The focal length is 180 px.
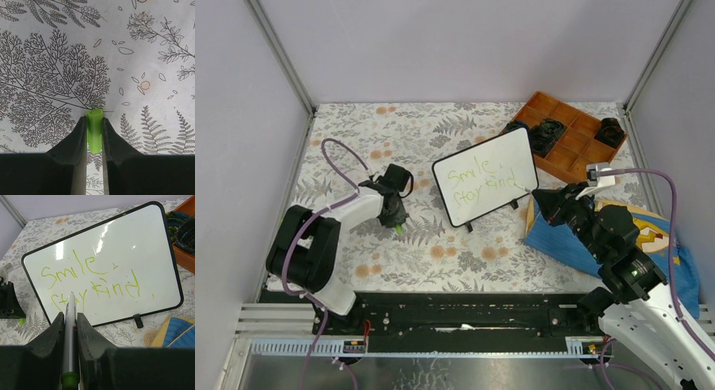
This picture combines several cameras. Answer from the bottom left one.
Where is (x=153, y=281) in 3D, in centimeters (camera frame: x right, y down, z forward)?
(10.7, -2.1, 36.5)

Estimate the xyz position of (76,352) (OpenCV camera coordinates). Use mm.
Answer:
(-12, 33, 96)

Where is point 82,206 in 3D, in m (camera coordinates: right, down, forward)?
(-0.065, -0.359, 0.731)

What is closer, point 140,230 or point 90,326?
point 90,326

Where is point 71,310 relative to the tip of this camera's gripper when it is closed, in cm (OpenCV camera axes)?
(0.0, -0.5, -0.1)

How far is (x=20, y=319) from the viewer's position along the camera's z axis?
0.535 metres

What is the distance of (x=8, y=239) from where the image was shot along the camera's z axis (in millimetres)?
866

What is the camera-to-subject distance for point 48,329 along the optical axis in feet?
0.326

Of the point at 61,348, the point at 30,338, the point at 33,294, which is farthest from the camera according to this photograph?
the point at 33,294

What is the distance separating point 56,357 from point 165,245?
0.323 m

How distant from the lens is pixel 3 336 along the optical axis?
0.526 meters

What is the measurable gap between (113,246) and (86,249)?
0.174ft

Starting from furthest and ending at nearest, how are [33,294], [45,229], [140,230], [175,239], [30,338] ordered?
[45,229] > [33,294] > [30,338] > [175,239] > [140,230]

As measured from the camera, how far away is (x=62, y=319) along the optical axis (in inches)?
4.75

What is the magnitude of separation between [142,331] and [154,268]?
0.456 ft

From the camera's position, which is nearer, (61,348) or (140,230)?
(61,348)

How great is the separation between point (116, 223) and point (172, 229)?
0.217 m

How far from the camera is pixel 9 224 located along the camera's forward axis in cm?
85.9

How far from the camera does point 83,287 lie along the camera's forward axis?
0.381 metres

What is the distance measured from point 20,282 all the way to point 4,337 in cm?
22.2

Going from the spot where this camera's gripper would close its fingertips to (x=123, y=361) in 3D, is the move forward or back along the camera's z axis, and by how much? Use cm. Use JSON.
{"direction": "back", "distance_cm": 11.4}

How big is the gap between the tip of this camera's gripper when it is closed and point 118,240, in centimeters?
23.5

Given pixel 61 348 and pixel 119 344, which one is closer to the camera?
pixel 61 348

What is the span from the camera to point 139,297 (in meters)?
0.380

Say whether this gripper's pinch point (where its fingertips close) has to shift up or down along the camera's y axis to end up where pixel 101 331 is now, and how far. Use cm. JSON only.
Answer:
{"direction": "down", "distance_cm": 7.4}

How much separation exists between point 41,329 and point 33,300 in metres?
0.126

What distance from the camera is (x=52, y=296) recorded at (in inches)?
15.56
